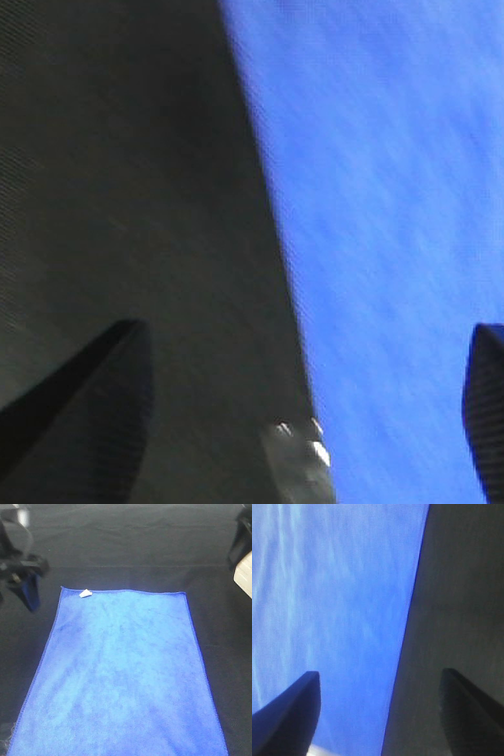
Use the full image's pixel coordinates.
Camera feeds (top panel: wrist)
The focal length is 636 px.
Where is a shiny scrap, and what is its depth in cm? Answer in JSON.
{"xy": [296, 477], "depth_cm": 32.1}
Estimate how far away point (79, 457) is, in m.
0.085
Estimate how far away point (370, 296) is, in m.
0.302
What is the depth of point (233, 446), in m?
0.313
